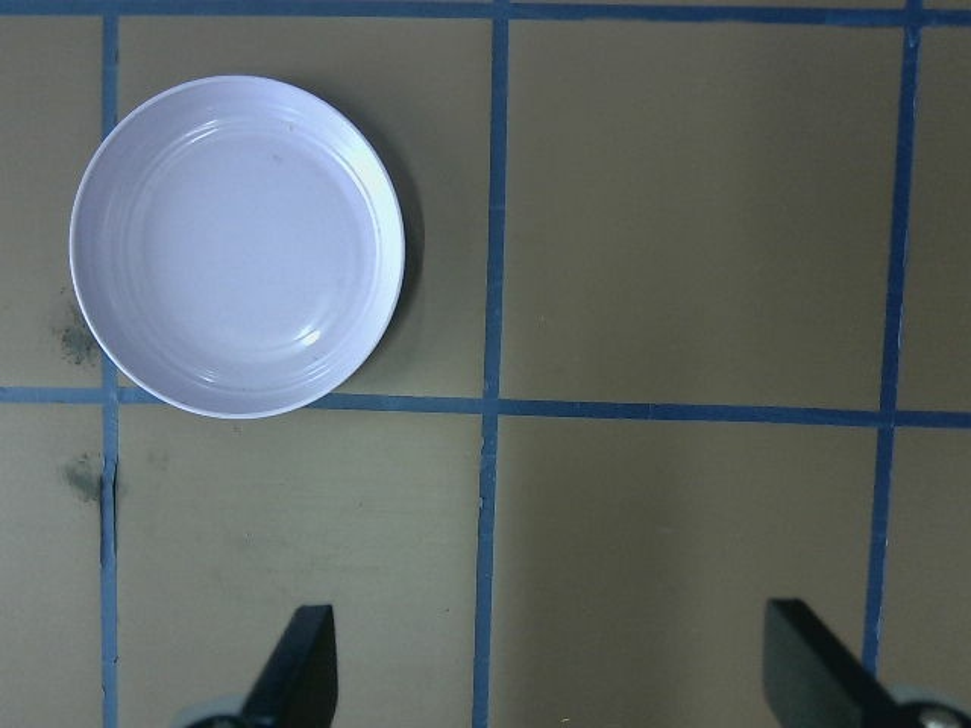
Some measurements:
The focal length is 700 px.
[request] will need to grip the lavender plate, how wide is it
Measure in centimetres. Return JSON.
[reply] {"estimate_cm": 19.7}
[request] distance camera the lavender plate
Measure in centimetres. Return JSON.
[reply] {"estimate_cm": 42.9}
